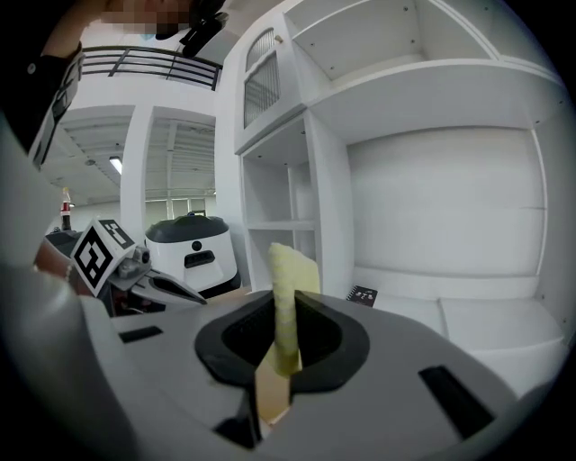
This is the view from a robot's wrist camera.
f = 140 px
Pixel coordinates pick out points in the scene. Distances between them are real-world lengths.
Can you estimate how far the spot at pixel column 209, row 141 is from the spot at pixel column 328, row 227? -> 2.93 m.
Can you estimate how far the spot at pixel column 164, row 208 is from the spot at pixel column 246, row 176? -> 6.27 m.
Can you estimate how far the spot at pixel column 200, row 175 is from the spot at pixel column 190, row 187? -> 1.14 m.
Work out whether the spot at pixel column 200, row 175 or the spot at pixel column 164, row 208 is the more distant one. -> The spot at pixel column 164, row 208.
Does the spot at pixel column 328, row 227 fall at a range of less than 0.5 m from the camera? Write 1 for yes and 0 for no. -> 1
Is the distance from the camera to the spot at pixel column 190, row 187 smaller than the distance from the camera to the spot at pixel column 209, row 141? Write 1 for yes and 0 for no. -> 0
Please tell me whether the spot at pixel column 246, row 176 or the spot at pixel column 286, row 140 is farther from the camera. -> The spot at pixel column 246, row 176.
